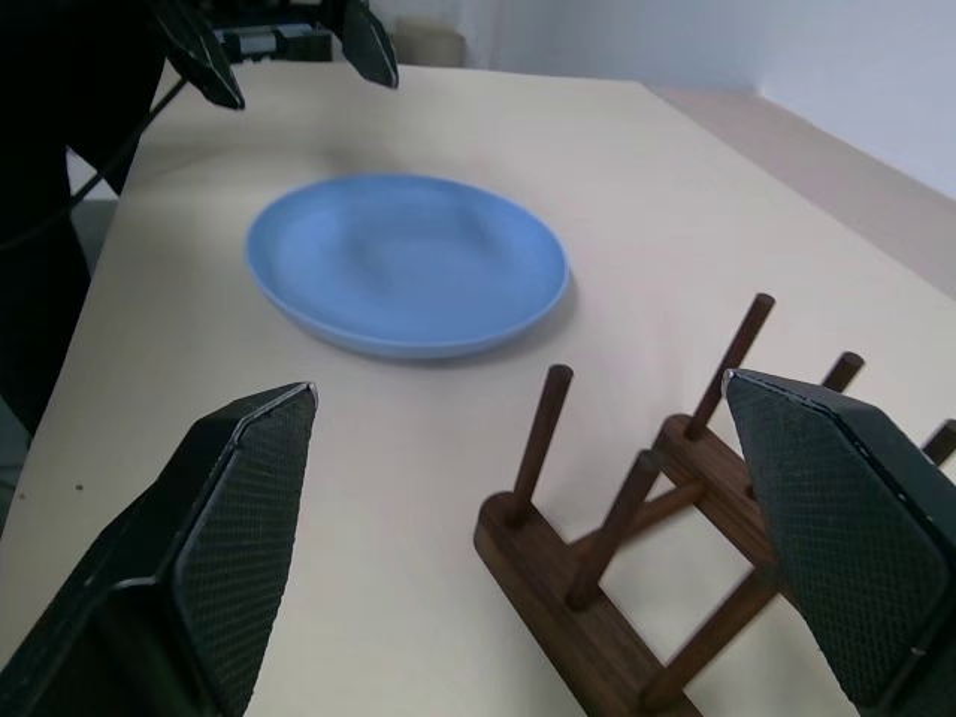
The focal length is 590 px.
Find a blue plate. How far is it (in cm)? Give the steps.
Pixel: (390, 265)
Endpoints: (250, 266), (566, 266)
Span in the image = 566 − 250 = 316 px
True span ≈ 18.4 cm
Depth = focal length × true span ÷ span in the image = 590 × 18.4 ÷ 316 = 34.4 cm
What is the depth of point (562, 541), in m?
0.22
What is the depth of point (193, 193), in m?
0.40
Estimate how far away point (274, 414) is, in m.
0.08
